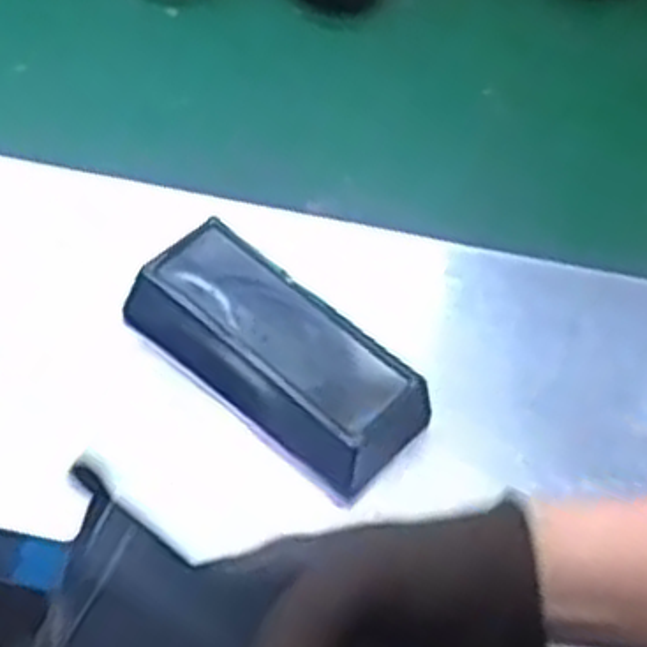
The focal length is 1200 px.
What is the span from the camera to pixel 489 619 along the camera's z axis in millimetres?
434

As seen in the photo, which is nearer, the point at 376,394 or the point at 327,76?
the point at 376,394

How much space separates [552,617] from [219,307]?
0.754 ft

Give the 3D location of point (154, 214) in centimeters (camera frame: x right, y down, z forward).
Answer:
(-9.8, -6.3, 68.5)

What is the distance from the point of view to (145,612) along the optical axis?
405mm

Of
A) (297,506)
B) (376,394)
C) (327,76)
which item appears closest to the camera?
(376,394)

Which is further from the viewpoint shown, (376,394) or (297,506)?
(297,506)

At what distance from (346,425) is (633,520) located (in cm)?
16.6

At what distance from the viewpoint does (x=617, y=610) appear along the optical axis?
1.465 feet

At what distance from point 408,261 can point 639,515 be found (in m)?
0.25

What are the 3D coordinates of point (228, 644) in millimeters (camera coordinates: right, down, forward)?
(-31, 104, 399)

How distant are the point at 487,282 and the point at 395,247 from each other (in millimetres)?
56

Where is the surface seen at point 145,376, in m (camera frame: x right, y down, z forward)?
(-0.105, 0.031, 0.709)

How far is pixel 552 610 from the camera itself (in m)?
0.45

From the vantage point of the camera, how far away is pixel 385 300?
644mm

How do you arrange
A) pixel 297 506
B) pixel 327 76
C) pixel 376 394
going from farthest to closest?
pixel 327 76, pixel 297 506, pixel 376 394

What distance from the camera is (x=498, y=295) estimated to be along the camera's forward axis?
0.66 metres

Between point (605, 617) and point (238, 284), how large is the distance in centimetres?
24.6

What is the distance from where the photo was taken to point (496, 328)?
647mm

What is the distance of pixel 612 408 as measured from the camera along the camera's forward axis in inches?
24.61

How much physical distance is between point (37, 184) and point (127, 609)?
35.7 cm

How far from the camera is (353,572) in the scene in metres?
0.42
